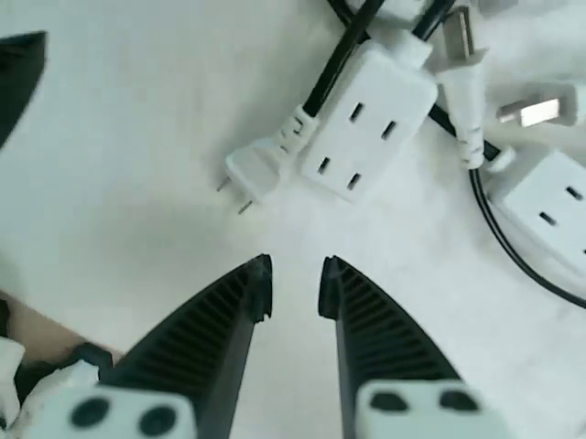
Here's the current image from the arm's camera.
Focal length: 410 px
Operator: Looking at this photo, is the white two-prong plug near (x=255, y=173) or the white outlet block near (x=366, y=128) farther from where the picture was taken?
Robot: The white two-prong plug
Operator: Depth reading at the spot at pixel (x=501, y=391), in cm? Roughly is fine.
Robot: 20 centimeters
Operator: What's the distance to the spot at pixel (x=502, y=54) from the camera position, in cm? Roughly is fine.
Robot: 15 centimeters
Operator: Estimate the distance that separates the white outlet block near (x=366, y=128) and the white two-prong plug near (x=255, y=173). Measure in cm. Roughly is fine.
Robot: 5 centimeters
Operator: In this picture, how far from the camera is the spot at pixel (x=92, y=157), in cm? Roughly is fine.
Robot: 17 centimeters
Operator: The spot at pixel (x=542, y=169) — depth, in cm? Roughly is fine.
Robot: 14 centimeters
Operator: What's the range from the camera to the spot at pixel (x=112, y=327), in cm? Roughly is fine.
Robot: 19 centimeters
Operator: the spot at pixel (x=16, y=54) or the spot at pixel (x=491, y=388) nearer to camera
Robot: The spot at pixel (x=16, y=54)
